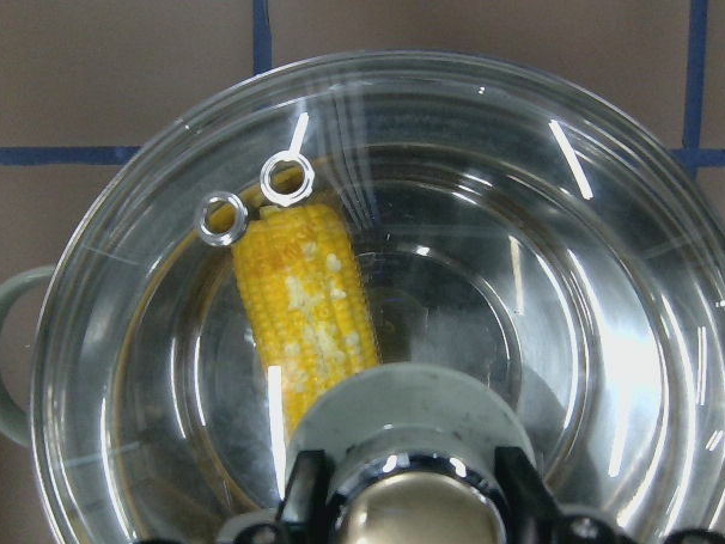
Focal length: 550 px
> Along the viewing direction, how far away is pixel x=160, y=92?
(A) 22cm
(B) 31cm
(B) 31cm
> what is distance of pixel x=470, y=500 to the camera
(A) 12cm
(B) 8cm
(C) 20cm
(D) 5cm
(A) 12cm
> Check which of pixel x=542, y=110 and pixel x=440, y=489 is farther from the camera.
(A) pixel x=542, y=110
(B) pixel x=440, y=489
(A) pixel x=542, y=110
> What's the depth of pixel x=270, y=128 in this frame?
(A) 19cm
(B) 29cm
(A) 19cm
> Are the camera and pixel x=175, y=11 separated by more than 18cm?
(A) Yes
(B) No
(A) Yes
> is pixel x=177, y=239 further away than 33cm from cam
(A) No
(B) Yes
(A) No
